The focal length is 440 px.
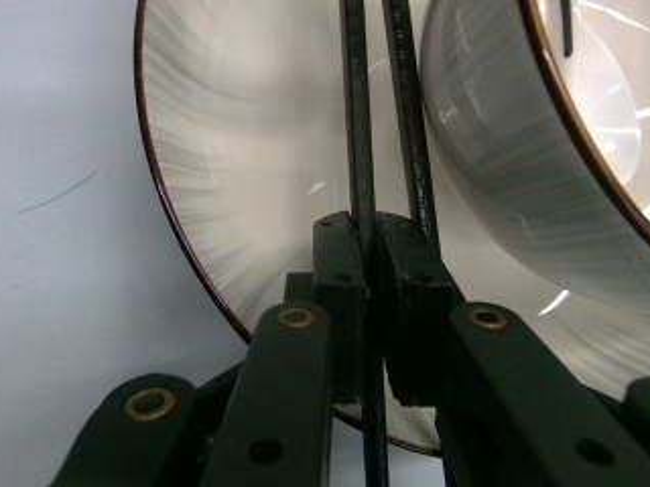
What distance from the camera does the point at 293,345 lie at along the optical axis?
6.6 cm

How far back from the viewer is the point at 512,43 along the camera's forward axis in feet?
0.222

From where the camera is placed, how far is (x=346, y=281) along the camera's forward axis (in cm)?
8.0

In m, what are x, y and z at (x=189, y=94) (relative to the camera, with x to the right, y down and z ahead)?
(-0.033, -0.037, 0.107)

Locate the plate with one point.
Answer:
[234, 183]

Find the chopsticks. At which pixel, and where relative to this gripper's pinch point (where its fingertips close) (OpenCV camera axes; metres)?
(358,122), offset (-0.001, -0.027, -0.020)

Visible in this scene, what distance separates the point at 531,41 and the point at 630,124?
0.098 meters

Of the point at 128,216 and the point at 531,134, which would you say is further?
the point at 128,216

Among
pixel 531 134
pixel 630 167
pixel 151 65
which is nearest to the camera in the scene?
pixel 531 134

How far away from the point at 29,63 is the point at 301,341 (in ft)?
0.355

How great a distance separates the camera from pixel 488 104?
0.255ft

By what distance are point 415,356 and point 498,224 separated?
3.6 centimetres

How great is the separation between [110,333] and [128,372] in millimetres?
11

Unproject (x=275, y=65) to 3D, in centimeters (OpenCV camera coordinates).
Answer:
(-1.4, -5.1, 12.6)

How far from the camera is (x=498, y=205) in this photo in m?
0.090

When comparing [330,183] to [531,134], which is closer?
[531,134]

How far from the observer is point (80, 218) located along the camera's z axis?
11.2 centimetres

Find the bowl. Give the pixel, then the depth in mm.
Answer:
(518, 203), 83 mm

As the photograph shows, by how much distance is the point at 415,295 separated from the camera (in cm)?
7.7

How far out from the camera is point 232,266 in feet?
0.328
